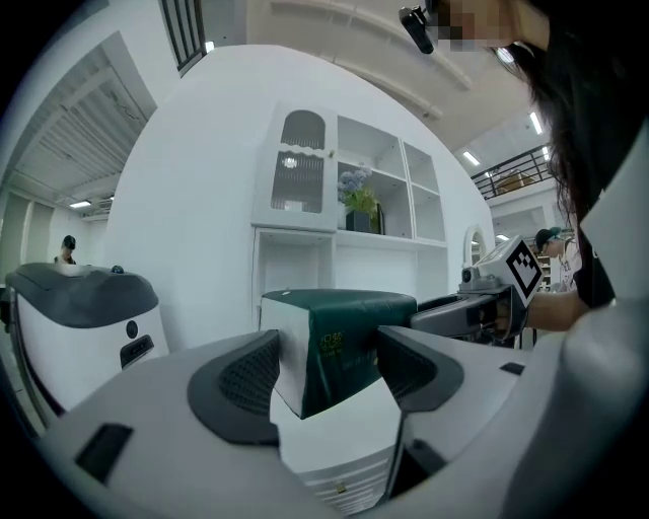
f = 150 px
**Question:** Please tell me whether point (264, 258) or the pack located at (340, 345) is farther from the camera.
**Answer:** The more distant is point (264, 258).

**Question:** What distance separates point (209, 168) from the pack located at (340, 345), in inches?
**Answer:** Straight line: 41.2 in.

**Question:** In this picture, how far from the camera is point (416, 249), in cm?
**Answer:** Estimated at 88.3 cm.

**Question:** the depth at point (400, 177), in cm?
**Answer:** That's 70.0 cm.

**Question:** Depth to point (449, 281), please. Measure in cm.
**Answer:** That's 75.3 cm.

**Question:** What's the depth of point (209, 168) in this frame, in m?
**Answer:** Maybe 0.671 m.

